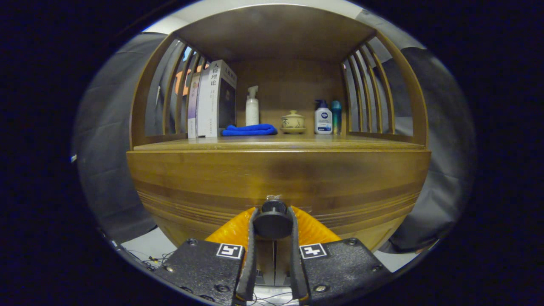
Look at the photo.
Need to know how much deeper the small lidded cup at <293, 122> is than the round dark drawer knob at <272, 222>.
Roughly 30.0 cm

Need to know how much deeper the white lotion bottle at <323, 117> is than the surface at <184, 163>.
Roughly 29.8 cm

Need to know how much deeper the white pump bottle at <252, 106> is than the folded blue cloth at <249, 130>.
Roughly 8.0 cm

